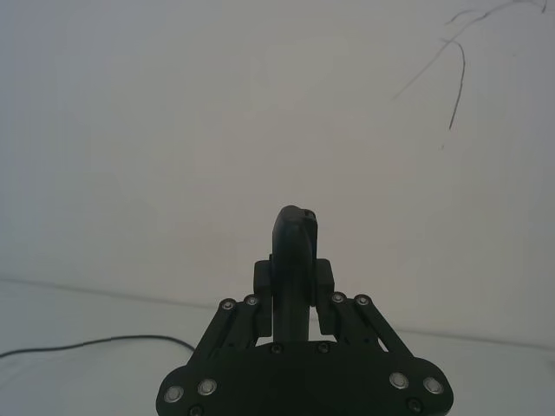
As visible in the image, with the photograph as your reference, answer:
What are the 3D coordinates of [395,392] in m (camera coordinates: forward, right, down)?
(0.096, 0.033, 0.052)

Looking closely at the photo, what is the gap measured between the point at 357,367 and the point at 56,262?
2.422ft

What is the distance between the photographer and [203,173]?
1.774 feet

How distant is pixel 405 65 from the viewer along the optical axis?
17.08 inches

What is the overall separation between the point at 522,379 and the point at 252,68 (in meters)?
0.541

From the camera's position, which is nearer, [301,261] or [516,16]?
[301,261]

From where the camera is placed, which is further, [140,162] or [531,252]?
[140,162]

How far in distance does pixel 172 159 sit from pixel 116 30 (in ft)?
0.661

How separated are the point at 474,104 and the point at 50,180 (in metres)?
0.692

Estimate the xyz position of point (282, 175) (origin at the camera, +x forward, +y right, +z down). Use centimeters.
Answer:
(51.3, 0.5, -4.9)

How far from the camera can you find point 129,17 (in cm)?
48.8

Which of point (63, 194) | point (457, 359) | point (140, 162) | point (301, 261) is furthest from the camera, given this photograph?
point (63, 194)

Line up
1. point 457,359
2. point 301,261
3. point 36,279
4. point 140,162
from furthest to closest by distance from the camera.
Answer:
point 36,279
point 140,162
point 457,359
point 301,261

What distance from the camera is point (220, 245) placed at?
57.6cm

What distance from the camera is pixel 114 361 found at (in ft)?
1.540

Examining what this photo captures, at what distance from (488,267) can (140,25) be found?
61.2cm

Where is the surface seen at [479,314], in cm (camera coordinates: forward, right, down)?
(51.2, 30.4, 16.1)

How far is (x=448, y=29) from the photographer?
1.353 ft

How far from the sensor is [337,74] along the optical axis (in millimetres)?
454

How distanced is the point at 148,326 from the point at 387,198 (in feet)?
1.402

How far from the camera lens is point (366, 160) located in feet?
1.576

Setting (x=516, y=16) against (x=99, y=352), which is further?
(x=99, y=352)

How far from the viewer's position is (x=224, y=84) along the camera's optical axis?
48.9cm
